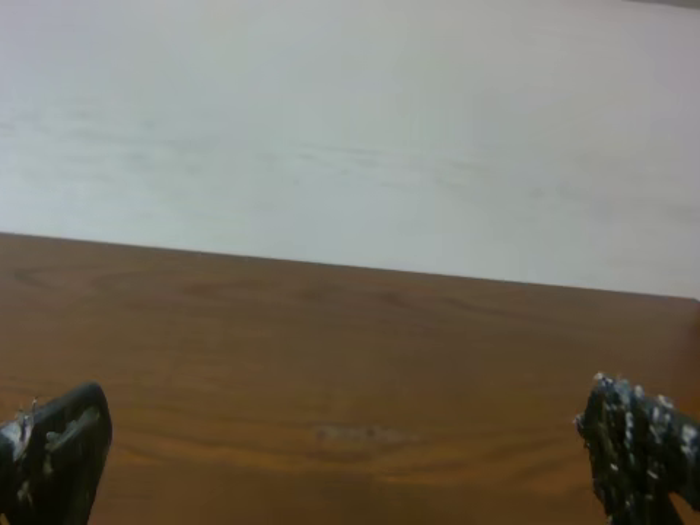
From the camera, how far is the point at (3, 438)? Somewhere near 0.071 meters.
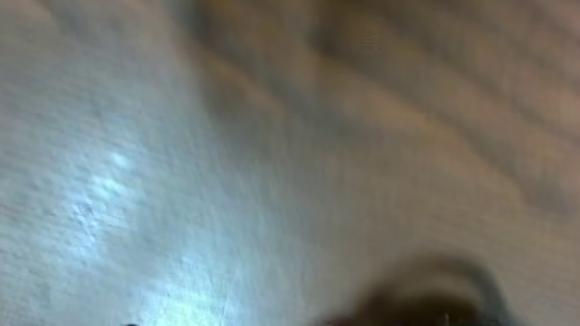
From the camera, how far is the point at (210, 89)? Somewhere near 0.143 meters.
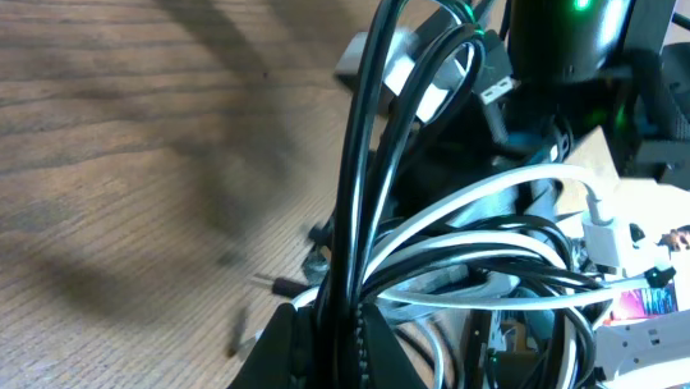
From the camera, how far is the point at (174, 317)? Somewhere near 0.196 meters.
